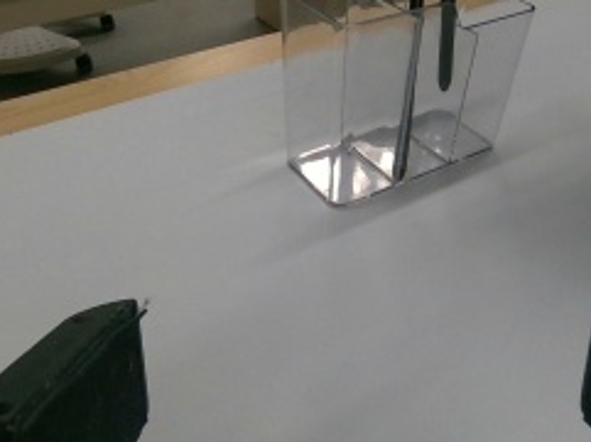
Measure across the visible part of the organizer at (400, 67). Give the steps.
True span ≈ 13.0 cm
Edge pixels: (285, 103), (503, 103)
Apparent span = 503 - 285 = 218 px
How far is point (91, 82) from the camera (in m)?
0.447
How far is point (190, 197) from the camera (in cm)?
30.8
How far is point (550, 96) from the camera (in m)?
0.392
